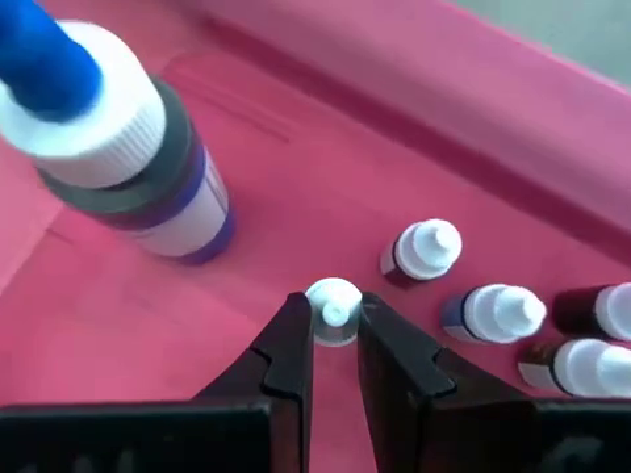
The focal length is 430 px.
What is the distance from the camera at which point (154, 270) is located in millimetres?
160

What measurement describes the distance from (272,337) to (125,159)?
1.67 inches

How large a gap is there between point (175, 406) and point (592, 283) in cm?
17.3

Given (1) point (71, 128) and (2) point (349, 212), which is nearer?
(1) point (71, 128)

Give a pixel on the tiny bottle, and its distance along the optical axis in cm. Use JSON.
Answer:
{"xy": [329, 310], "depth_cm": 9.9}

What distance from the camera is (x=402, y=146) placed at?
17.2 cm

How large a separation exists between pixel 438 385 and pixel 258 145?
5.13 inches

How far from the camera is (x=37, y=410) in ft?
0.11

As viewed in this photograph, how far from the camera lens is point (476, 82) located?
0.466 feet

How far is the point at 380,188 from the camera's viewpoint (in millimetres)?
169

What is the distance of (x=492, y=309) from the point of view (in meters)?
0.12

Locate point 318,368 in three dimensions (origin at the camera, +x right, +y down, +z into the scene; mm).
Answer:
(1, 48, 155)

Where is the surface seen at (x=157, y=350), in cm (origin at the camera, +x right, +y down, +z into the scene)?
(-5.8, 4.2, 15.4)

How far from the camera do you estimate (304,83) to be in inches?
6.85

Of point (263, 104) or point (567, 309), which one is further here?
point (263, 104)

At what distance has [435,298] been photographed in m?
0.16

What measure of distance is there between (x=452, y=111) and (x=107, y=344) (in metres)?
0.15

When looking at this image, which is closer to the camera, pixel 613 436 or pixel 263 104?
pixel 613 436
